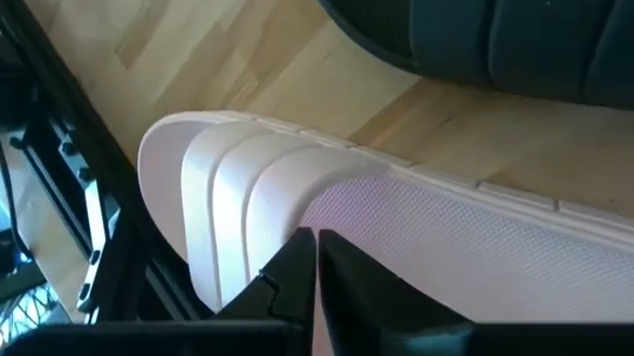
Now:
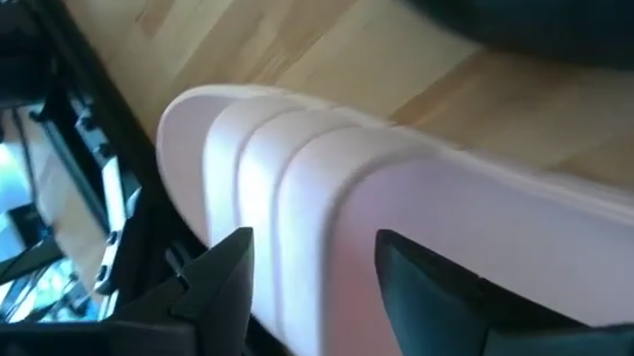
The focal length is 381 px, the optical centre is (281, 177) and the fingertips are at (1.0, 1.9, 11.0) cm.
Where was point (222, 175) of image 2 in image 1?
[196, 193]
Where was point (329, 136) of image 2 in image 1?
[293, 155]
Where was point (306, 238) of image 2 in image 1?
[271, 248]
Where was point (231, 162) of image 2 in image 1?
[205, 181]
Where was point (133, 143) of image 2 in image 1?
[113, 167]
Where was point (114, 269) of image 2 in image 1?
[95, 288]
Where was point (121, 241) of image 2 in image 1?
[101, 261]
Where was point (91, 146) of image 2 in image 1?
[73, 171]
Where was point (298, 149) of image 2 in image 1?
[264, 167]
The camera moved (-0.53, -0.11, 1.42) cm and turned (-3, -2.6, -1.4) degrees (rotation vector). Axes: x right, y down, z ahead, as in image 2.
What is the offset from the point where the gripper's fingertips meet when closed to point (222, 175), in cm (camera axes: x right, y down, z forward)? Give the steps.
Same point in image 1: (196, 193)
Lens distortion: small
With the camera's turn undone = (196, 193) rotated by (3, 2.6, 1.4) degrees = (214, 171)
Disparity in x = 214 - 222 = -8 px, too small to triangulate
Estimated depth ≈ 14.3 cm
Right of the camera = (x - centre x) * depth / focal length = (222 - 281) * 14.3 / 381 = -2.2 cm
Down from the camera = (y - centre y) * depth / focal length = (175 - 177) * 14.3 / 381 = -0.1 cm
Offset = (right, down, depth) - fingertips = (-2.2, -0.1, 14.3) - (1.0, 1.9, 11.0) = (-3.2, -2.0, 3.3) cm
Between the fingers? no
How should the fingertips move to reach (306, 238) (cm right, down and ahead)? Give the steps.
Same point in image 1: (271, 248)
Lens distortion: small
With the camera's turn undone = (271, 248) rotated by (3, 2.6, 1.4) degrees = (287, 227)
Disparity in x = 287 - 306 = -19 px
Pixels from centre = 287 - 281 = 6 px
Depth = (focal length * move right - pixels from centre * move ahead) / disparity = (381 * (-0.53) - 6 * 1.42) / (-19) = (-201.93 - 8.52) / (-19) = -210.45 / (-19) = 11.1 cm
Right of the camera = (x - centre x) * depth / focal length = (306 - 281) * 11.1 / 381 = 0.7 cm
Down from the camera = (y - centre y) * depth / focal length = (238 - 177) * 11.1 / 381 = 1.8 cm
Offset = (right, down, depth) - fingertips = (0.7, 1.8, 11.1) - (1.0, 1.9, 11.0) = (-0.3, -0.1, 0.1) cm
Between the fingers? yes
